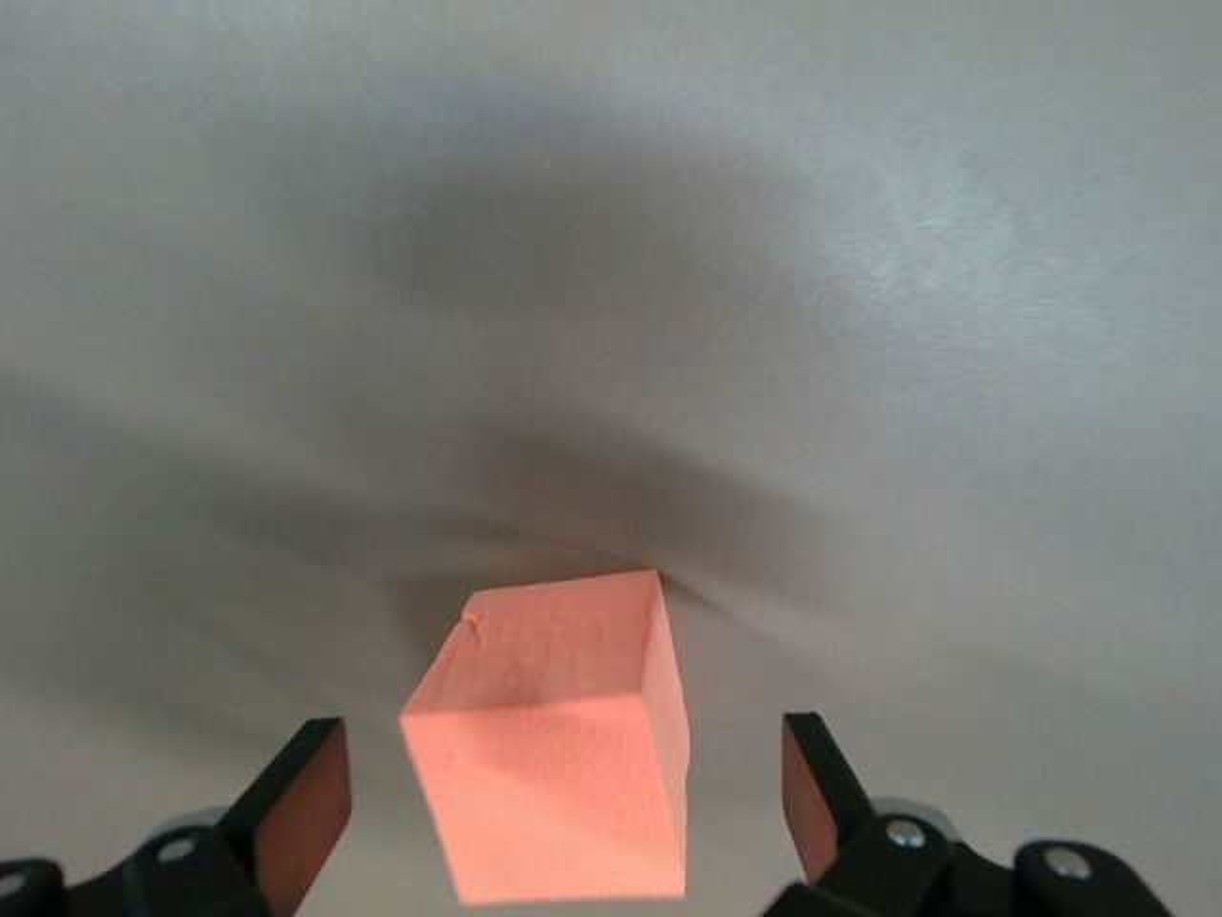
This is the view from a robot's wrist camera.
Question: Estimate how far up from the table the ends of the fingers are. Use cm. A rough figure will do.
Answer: about 7 centimeters

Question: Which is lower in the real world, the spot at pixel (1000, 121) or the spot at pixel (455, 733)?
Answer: the spot at pixel (1000, 121)

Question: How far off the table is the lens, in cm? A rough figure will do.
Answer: about 21 centimeters

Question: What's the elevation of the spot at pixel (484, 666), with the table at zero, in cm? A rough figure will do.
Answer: about 5 centimeters

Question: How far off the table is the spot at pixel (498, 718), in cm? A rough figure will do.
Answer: about 7 centimeters

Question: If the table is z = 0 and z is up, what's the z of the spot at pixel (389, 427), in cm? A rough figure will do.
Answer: about 0 centimeters

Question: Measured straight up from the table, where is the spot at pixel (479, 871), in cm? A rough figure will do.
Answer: about 7 centimeters

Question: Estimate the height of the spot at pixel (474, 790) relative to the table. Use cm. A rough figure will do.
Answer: about 7 centimeters

